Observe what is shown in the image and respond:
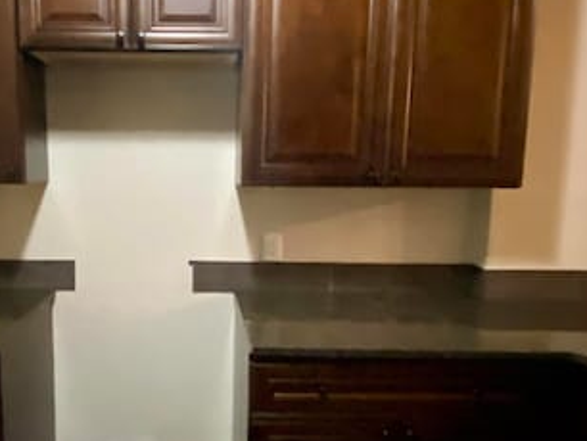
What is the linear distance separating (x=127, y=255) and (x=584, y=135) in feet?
6.07

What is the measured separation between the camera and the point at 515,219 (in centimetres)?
225

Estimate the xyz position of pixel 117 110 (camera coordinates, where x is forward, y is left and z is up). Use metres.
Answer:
(2.11, 0.74, 0.46)

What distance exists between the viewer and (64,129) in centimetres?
208

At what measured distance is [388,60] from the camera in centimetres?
190

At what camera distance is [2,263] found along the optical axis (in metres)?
2.09

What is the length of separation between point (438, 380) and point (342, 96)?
97cm

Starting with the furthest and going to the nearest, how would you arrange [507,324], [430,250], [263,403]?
[430,250] → [507,324] → [263,403]

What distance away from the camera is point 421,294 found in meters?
2.31

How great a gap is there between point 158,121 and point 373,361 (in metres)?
1.24

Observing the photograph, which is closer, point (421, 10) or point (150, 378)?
point (421, 10)

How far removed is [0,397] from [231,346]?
3.39 feet

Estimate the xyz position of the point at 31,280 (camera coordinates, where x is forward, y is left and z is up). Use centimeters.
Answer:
(212, 113, -26)

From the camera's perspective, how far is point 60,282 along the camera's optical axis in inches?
84.9

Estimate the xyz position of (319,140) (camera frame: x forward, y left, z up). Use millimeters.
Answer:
(1897, -72, 276)

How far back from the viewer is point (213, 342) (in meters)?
2.32

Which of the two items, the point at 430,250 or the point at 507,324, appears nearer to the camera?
the point at 507,324

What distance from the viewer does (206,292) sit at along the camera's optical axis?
2.28 metres

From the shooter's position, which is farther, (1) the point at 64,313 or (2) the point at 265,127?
(1) the point at 64,313

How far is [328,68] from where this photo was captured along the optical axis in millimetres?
1871

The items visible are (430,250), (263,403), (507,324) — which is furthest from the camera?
(430,250)

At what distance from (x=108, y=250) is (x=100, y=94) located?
0.66 meters

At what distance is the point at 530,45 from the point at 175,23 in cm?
119
